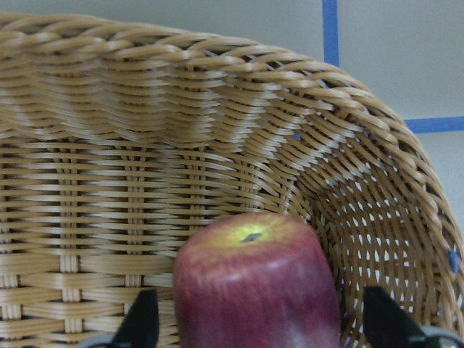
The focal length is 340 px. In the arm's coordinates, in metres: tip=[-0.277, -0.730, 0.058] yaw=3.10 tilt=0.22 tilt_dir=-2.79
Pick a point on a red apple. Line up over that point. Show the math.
Red apple: pixel (253, 278)
Spot straight below the gripper: (258, 295)
Gap right in the picture ~ -0.007 m
Gap up in the picture ~ 0.015 m
Picture right, in the arm's axes = (cos(yaw), sin(yaw)) = (cos(3.10), sin(3.10)) = (-0.999, 0.042)
Picture up, in the arm's axes = (-sin(yaw), cos(yaw)) = (-0.042, -0.999)
Move = gap right * picture right + gap up * picture up = -0.007 * (-0.999, 0.042) + 0.015 * (-0.042, -0.999) = (0.006, -0.015) m
Target = tip + move = (-0.277, -0.730) + (0.006, -0.015) = (-0.271, -0.745) m
Distance to move = sqrt(0.006**2 + (-0.015)**2) = 0.016 m
Lined up before the move (within 0.02 m)? 0.016 < 0.02, so yes
